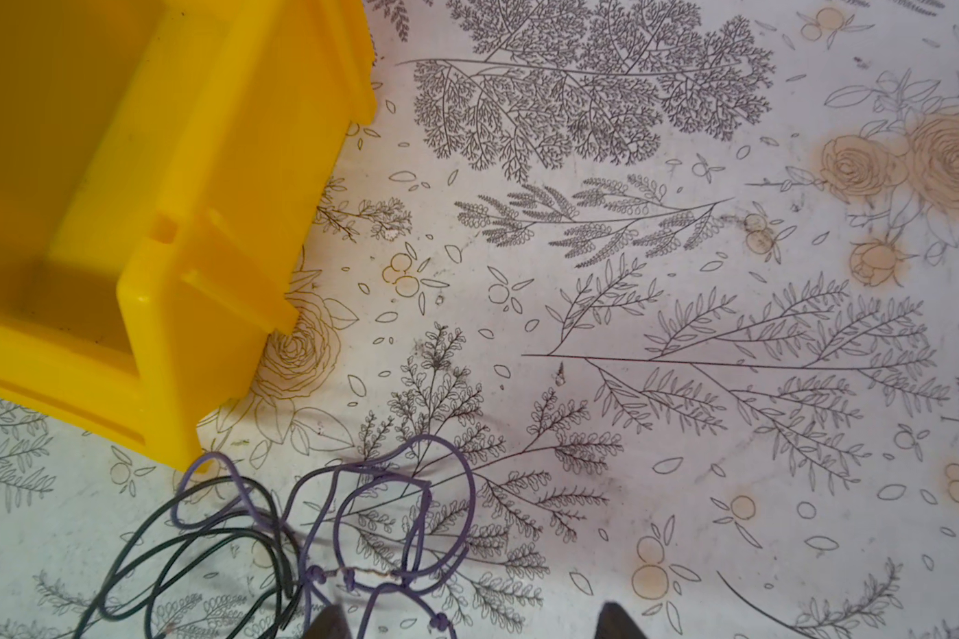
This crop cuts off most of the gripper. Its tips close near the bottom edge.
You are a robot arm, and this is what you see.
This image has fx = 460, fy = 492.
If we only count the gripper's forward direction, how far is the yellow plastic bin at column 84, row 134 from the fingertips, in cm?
Around 14.7 centimetres.
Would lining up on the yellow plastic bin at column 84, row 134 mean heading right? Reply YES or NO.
NO.
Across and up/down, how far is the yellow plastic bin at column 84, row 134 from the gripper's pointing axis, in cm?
16.2 centimetres left and 8.5 centimetres up.
